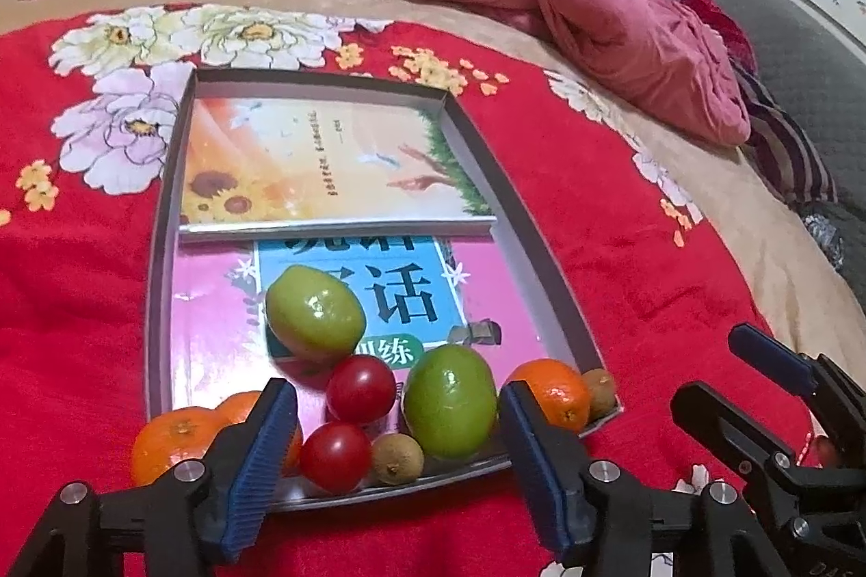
- In which direction, rightward or leftward from the camera, would a sideways sweep of the orange at x=560, y=392 bring it into contact with the red fruit at x=362, y=383?
- leftward
- If the orange at x=560, y=392 tows the red fruit at x=362, y=383 behind it, which way is the pair heading in the image, left or right?
- right
